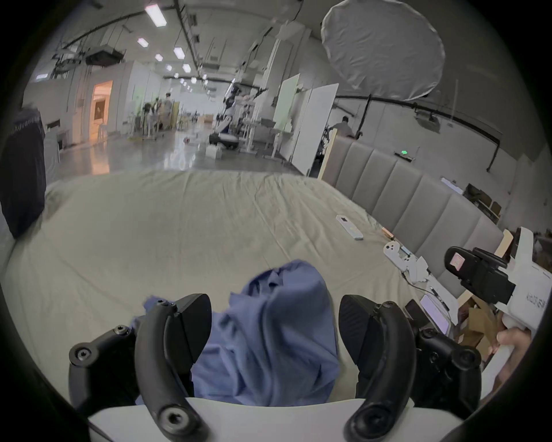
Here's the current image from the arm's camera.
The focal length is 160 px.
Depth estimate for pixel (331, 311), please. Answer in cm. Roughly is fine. I'd estimate 29 cm.
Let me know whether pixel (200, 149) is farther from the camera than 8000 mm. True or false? false
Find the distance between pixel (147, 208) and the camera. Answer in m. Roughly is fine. Around 0.42 m.
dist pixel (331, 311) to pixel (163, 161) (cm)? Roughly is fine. About 308 cm, straight-line.
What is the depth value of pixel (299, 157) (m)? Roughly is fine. 3.16 m.
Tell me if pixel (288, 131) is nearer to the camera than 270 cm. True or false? false
